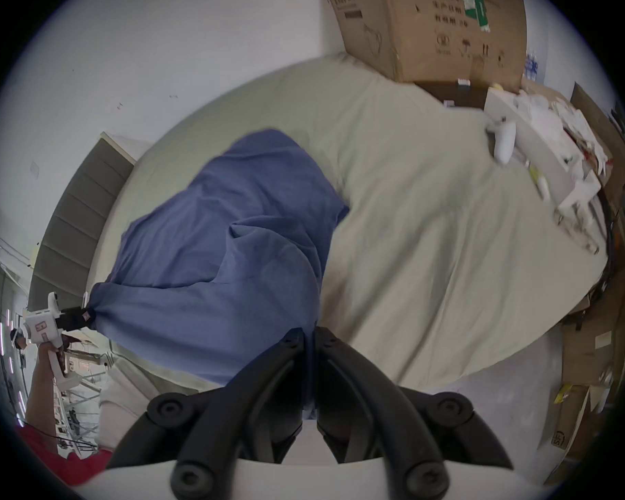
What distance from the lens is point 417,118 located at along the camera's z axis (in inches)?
10.86

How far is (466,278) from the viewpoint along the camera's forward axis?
16.4 cm

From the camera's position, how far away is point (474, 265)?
0.165 m

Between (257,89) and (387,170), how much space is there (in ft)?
2.285

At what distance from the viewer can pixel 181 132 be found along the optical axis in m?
0.655

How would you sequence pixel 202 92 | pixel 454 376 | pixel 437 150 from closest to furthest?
1. pixel 454 376
2. pixel 437 150
3. pixel 202 92

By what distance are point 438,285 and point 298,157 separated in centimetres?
25.5

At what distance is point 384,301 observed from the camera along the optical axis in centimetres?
18.3

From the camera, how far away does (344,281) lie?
0.664 ft

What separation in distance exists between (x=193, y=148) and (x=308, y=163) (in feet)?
1.506

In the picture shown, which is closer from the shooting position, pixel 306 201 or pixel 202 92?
pixel 306 201

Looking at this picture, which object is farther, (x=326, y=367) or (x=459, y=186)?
(x=459, y=186)

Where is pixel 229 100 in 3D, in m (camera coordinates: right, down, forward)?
(-0.354, -0.645, 0.621)

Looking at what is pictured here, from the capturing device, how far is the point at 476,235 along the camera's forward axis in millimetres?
176

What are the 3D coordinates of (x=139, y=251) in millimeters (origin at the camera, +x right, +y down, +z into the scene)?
(-388, 4, 323)

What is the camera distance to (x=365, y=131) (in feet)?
0.942

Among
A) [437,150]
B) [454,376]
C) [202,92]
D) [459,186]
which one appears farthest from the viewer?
[202,92]

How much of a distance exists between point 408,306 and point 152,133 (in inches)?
58.94

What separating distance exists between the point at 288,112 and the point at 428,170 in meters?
0.347

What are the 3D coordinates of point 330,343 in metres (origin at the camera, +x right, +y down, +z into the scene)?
(0.009, 0.045, 0.087)

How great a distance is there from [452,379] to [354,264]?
0.165 metres

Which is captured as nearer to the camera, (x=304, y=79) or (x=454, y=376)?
(x=454, y=376)

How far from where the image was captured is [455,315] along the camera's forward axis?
15.5 cm
